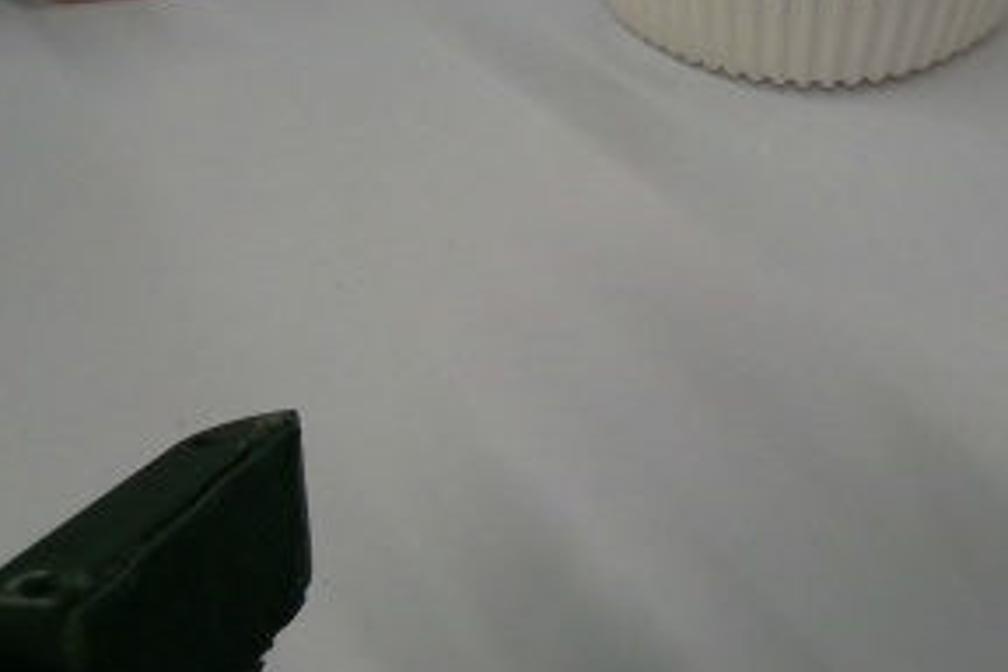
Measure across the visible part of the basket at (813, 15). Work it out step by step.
Actual size: about 11.5 cm
Opposite edges: (624, 22), (1002, 22)
Size in the image = 1002 - 624 = 378 px
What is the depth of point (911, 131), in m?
0.21
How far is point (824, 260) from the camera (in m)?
0.19
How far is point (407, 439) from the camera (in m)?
0.18
